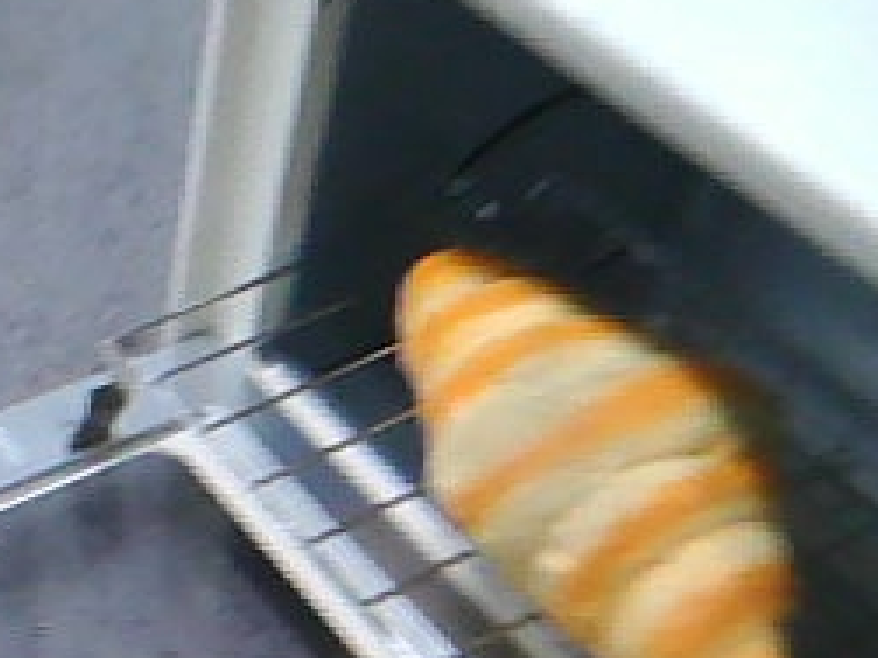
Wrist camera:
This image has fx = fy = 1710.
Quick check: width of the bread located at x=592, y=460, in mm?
Roughly 63 millimetres.
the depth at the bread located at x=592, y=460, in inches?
The bread located at x=592, y=460 sits about 14.9 inches away.
